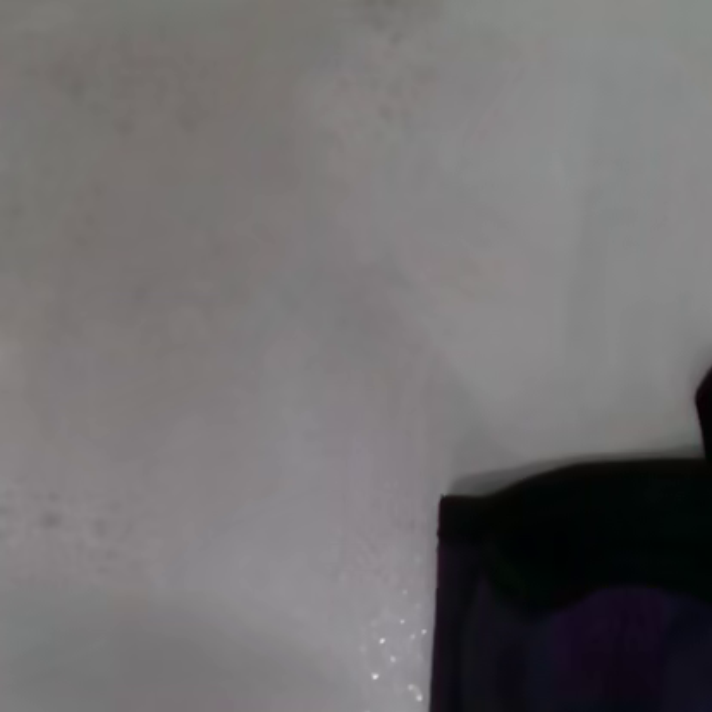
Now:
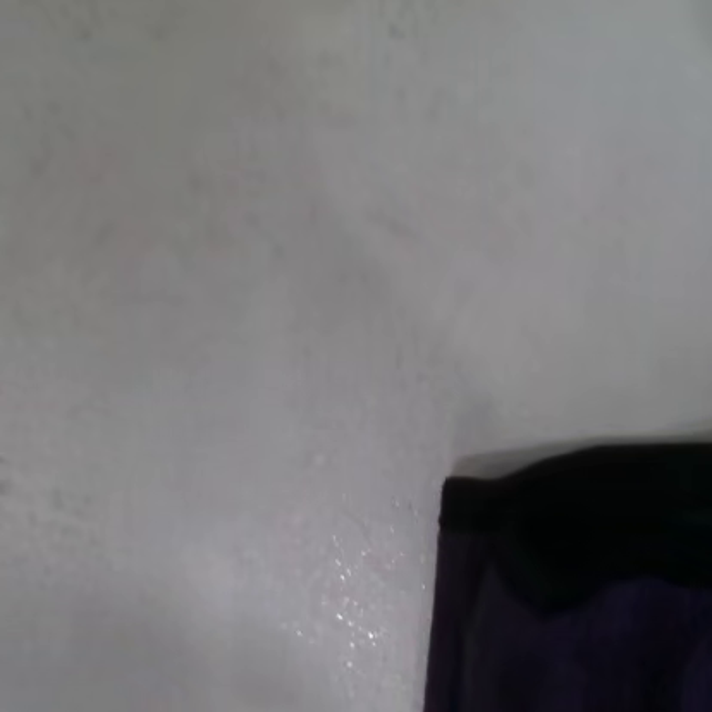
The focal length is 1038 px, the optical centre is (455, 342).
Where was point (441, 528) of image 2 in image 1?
[439, 541]
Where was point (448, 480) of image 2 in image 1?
[444, 498]
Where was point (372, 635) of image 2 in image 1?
[382, 640]
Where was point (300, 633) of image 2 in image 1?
[316, 638]
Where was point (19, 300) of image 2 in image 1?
[64, 354]
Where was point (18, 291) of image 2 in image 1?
[62, 347]
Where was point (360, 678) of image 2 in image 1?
[371, 677]
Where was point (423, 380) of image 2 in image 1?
[415, 409]
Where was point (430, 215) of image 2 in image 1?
[414, 265]
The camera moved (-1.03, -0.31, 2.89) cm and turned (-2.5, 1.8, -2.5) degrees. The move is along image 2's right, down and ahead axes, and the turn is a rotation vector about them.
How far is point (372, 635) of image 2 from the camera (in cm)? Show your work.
In image 1: (382, 640)
Lens distortion: small
Without the rotation = (382, 640) rotated by (2.5, -1.8, 2.5) degrees = (338, 588)
Parallax in y = 588 − 635 = -47 px
Pixels from centre = 588 − 342 = 246 px
Depth = (focal length × move down − pixels from centre × move ahead) / parallax = (1038 × (-0.31) − 246 × 2.89) / (-47) = (-321.78 − 710.94) / (-47) = -1032.72 / (-47) = 22.0 cm
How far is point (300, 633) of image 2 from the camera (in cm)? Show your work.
In image 1: (316, 638)
Lens distortion: small
Without the rotation = (316, 638) rotated by (2.5, -1.8, 2.5) degrees = (273, 584)
Parallax in y = 584 − 633 = -49 px
Pixels from centre = 584 − 342 = 242 px
Depth = (focal length × move down − pixels from centre × move ahead) / parallax = (1038 × (-0.31) − 242 × 2.89) / (-49) = (-321.78 − 699.38) / (-49) = -1021.16 / (-49) = 20.8 cm
